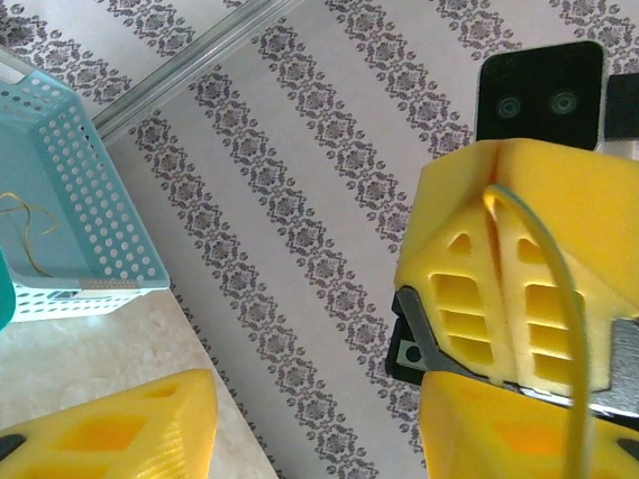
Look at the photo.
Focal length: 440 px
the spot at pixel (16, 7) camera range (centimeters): 50.4
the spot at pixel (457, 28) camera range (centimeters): 67.8
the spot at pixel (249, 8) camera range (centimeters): 71.0
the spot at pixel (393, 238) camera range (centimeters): 68.8
